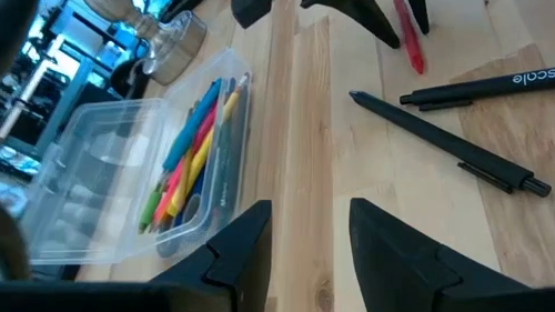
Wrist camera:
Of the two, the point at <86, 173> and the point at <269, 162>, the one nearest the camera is the point at <269, 162>.
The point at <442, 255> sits 6.9 cm from the camera.
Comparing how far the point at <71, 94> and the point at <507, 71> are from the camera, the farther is the point at <71, 94>.
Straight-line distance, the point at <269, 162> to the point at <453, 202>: 15.4 cm.
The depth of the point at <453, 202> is 18.1 cm.
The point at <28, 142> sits 311.7 cm from the camera.
